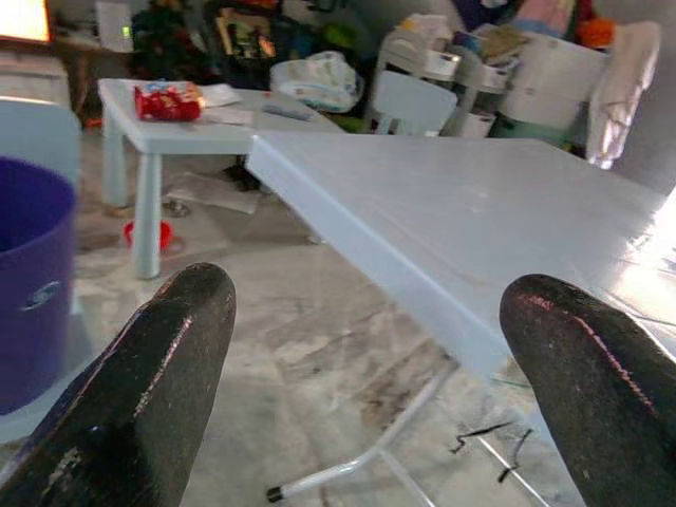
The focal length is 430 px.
### how far away is the surface at (607,374) from the camera in this shot
6.8 cm

### Find the distance between the surface at (359,186) and the camera.
45.5 cm

### Which is farther from the spot the photo was taken from, the surface at (358,233) or the surface at (656,417)?
the surface at (358,233)

### In this picture, how far from the camera is the surface at (345,383)?
116.1 cm

### Say the depth of the surface at (342,367).
120.8 cm

### Checking: how far is the surface at (451,476) from my camera right now?
100.8 cm

